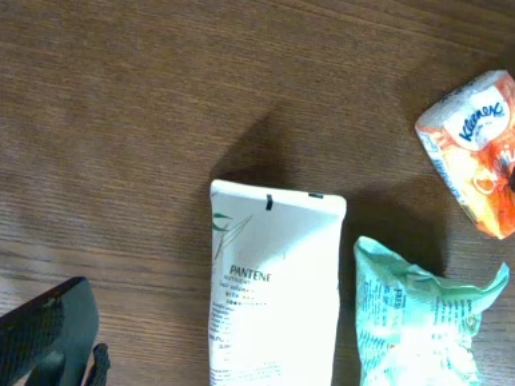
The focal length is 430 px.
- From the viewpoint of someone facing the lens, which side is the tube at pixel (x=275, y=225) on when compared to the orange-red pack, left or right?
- right
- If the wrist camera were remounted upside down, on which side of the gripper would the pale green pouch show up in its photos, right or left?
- left
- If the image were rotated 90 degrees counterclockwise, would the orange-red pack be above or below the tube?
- above
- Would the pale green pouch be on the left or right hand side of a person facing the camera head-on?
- left
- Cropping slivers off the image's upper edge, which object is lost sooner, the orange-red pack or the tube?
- the orange-red pack
